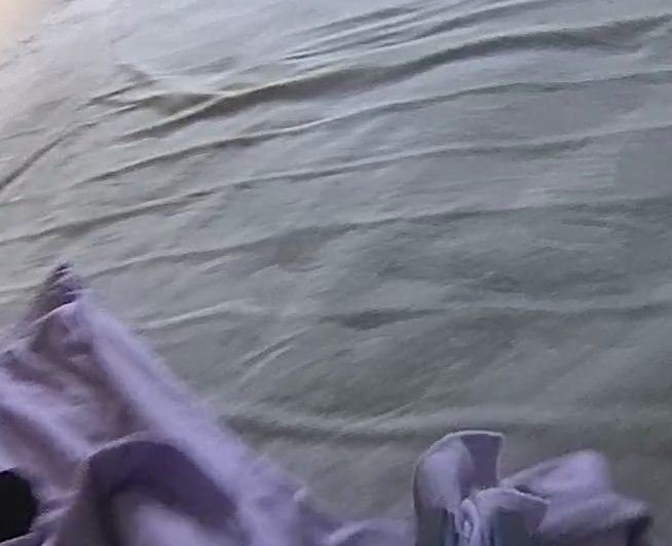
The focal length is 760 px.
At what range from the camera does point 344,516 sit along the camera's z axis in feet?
0.79

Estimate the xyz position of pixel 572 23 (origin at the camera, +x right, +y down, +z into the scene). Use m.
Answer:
(0.143, -0.160, 0.448)

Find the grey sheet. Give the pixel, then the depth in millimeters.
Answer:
(563, 123), 365 millimeters

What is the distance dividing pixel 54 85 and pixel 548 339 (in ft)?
2.72

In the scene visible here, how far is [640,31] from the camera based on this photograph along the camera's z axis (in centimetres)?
41.0

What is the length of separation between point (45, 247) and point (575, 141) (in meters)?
0.37

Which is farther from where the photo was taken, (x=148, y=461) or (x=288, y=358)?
(x=288, y=358)

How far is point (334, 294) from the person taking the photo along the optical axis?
332 mm

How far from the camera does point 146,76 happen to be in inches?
28.68

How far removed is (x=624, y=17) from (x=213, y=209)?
0.27m

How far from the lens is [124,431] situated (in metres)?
0.32

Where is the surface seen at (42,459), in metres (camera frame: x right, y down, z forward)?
(-0.138, 0.081, 0.328)

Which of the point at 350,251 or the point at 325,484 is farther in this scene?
the point at 350,251

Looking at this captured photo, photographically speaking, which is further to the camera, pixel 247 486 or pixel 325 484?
pixel 325 484

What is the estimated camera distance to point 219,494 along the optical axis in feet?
0.69

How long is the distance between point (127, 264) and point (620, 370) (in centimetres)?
30.2

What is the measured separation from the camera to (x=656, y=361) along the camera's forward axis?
232mm

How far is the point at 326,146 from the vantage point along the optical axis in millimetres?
445
